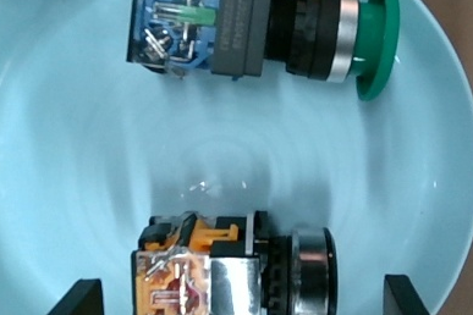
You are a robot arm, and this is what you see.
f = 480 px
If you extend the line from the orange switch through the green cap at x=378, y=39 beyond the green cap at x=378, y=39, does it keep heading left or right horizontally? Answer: Right
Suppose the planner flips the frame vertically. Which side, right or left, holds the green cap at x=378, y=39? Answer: Right
